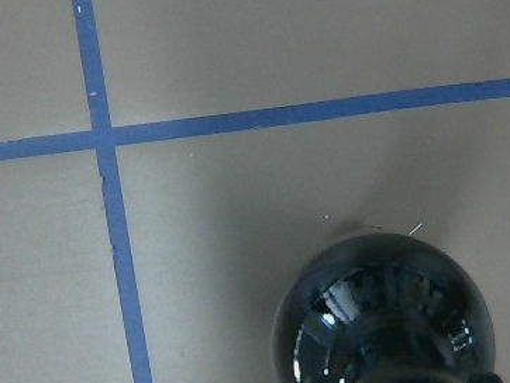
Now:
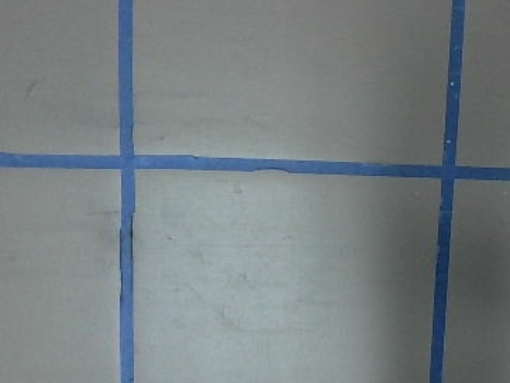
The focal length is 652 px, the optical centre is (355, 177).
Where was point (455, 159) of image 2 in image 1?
[110, 118]
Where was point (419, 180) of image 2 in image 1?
[63, 157]
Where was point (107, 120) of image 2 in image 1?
out of view
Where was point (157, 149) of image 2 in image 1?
out of view
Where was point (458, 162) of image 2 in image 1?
[115, 122]
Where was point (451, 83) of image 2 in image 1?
[78, 9]
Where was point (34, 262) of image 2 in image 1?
out of view
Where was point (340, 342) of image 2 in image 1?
out of view
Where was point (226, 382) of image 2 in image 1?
out of view
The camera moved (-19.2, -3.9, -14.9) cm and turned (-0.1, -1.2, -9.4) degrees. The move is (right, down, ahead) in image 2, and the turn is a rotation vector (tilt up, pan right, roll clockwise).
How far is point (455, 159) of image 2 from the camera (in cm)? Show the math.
Match in image 1: (110, 118)
Lens distortion: small
Corrected for the turn = (110, 118) rotated by (0.1, 1.2, 9.4) degrees = (138, 79)
Shift in x = 138 - 455 = -317 px
Pixels from centre = 138 - 355 = -217 px
Depth = (focal length · move right - pixels from centre · move ahead) / shift = (652 · (-19.2) - (-217) · (-14.9)) / (-317) = (-12518.4 - 3233.3) / (-317) = -15751.7 / (-317) = 49.7 cm
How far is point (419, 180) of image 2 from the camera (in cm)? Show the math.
Match in image 1: (63, 157)
Lens distortion: small
Corrected for the turn = (63, 157) rotated by (0.1, 1.2, 9.4) degrees = (86, 110)
Shift in x = 86 - 419 = -333 px
Pixels from centre = 86 - 355 = -269 px
Depth = (focal length · move right - pixels from centre · move ahead) / shift = (652 · (-19.2) - (-269) · (-14.9)) / (-333) = (-12518.4 - 4008.1) / (-333) = -16526.5 / (-333) = 49.6 cm
